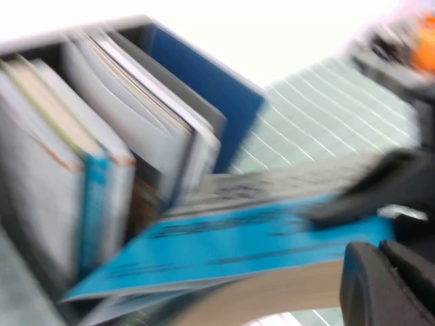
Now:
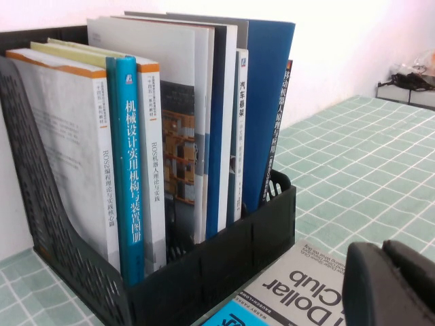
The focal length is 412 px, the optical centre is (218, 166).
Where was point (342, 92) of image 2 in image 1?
[316, 54]
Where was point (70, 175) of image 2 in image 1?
[40, 208]
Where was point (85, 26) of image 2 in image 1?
[59, 37]
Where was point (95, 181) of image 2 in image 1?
[64, 231]
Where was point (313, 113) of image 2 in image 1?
[282, 76]
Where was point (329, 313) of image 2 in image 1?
out of view
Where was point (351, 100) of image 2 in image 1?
[321, 64]
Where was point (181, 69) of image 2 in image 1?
[151, 153]
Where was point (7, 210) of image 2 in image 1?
out of view
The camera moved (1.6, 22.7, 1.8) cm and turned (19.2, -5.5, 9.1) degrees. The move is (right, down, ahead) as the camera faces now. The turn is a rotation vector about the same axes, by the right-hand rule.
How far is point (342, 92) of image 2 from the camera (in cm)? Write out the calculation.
In image 1: (316, 54)
Lens distortion: small
Without the rotation = (316, 54) rotated by (-19.2, 5.5, -9.1) degrees = (346, 176)
Parallax in y = 176 - 92 = 84 px
Pixels from centre = 176 - 166 = 10 px
Depth = (focal length * move down - pixels from centre * move ahead) / parallax = (412 * 22.7 - 10 * 1.8) / 84 = (9352.4 - 18) / 84 = 9334.4 / 84 = 111.1 cm
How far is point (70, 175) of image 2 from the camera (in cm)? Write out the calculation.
In image 1: (40, 208)
Lens distortion: small
Without the rotation = (40, 208) rotated by (-19.2, 5.5, -9.1) degrees = (90, 381)
Parallax in y = 381 - 175 = 206 px
Pixels from centre = 381 - 166 = 215 px
Depth = (focal length * move down - pixels from centre * move ahead) / parallax = (412 * 22.7 - 215 * 1.8) / 206 = (9352.4 - 387) / 206 = 8965.4 / 206 = 43.5 cm
